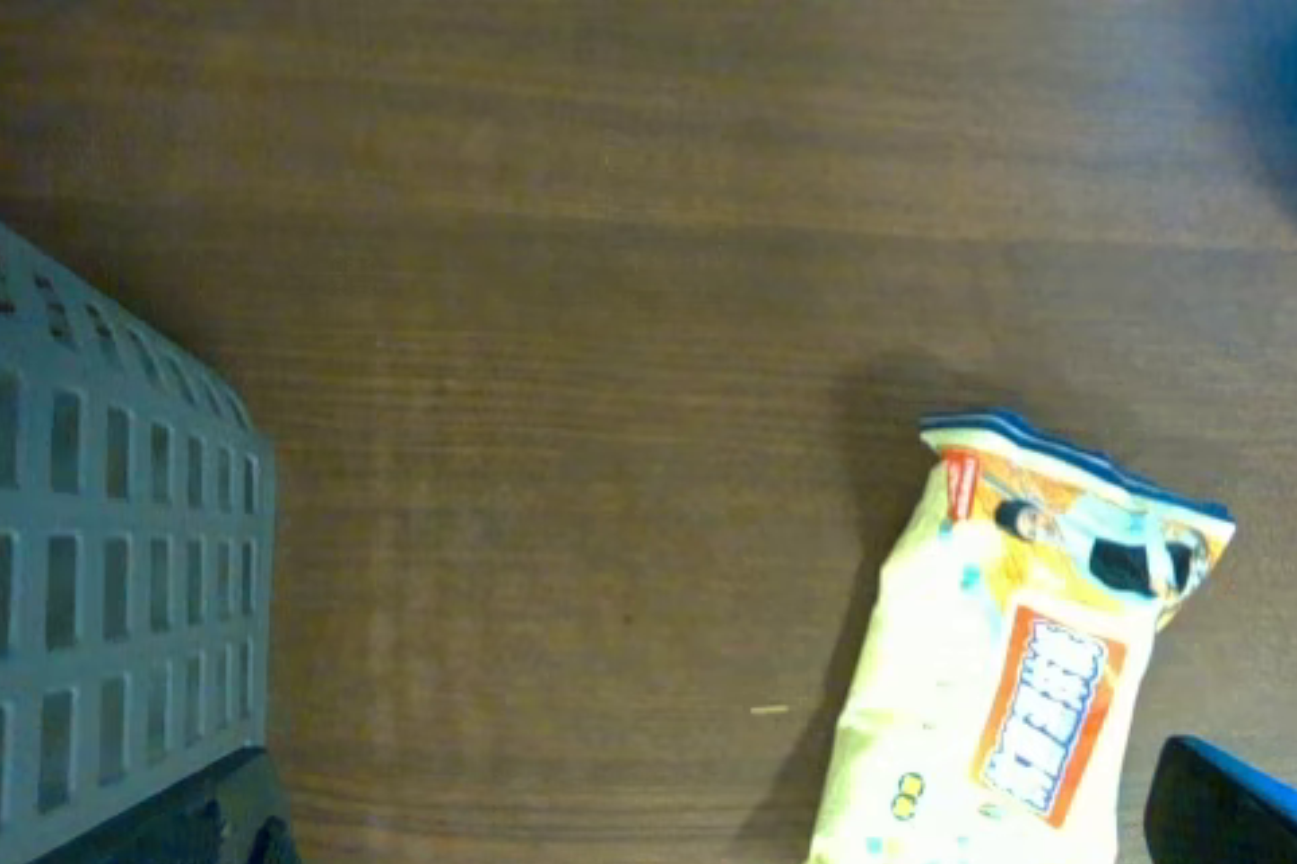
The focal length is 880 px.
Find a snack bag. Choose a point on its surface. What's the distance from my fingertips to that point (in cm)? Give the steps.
Where the fingertips would meet: pixel (716, 793), depth ≈ 9.5 cm
Snack bag: pixel (1053, 558), depth ≈ 33.8 cm
Ahead = object depth - fingertip depth = 33.8 - 9.5 = 24.3 cm
Right of the fingertips ≈ 12.8 cm
Down from the fingertips ≈ -0.5 cm
Total distance = √(ahead² + right² + down²) = √(24.3² + 12.8² + (-0.5)²) = 27.5 cm
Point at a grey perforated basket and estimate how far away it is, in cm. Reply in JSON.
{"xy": [65, 456], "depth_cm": 20.2}
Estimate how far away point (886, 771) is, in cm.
35.1
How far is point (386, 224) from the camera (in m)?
0.386
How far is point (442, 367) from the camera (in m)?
0.381
